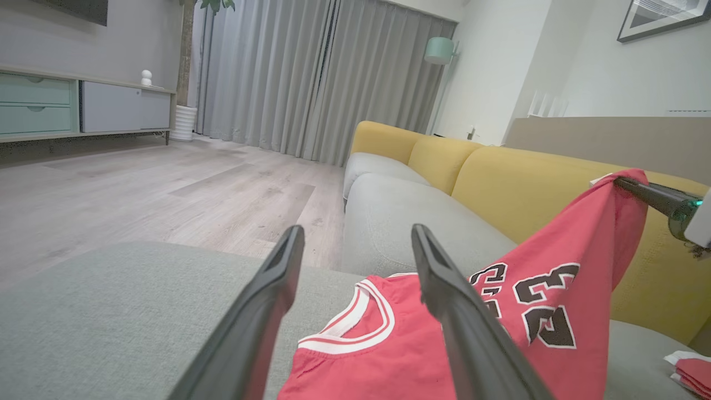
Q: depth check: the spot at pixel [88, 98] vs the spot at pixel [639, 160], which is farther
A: spot at pixel [88, 98]
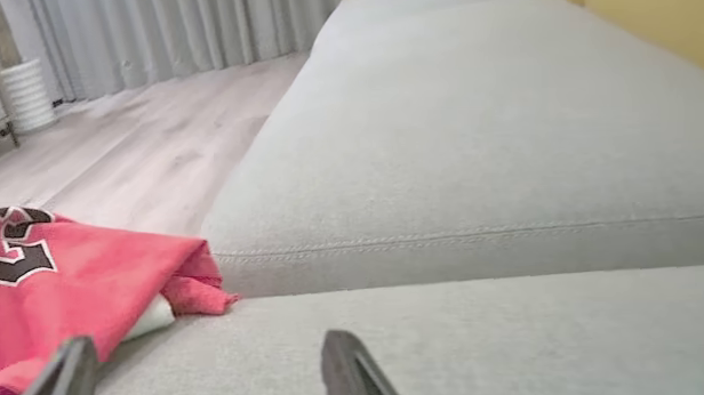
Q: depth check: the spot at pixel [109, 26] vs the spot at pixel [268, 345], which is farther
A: spot at pixel [109, 26]
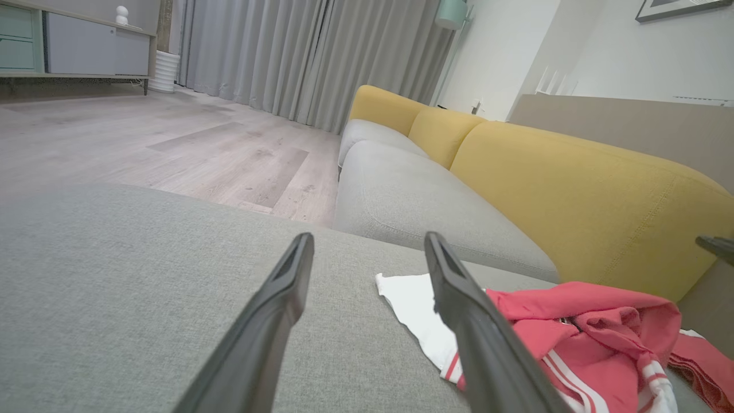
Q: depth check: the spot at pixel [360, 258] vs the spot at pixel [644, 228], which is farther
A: spot at pixel [644, 228]
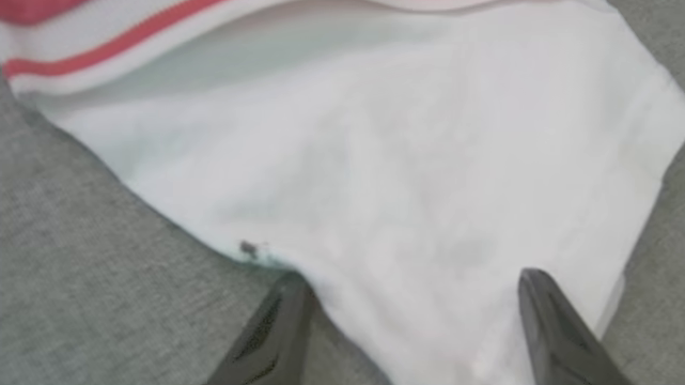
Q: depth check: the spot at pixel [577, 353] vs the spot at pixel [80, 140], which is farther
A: spot at pixel [80, 140]
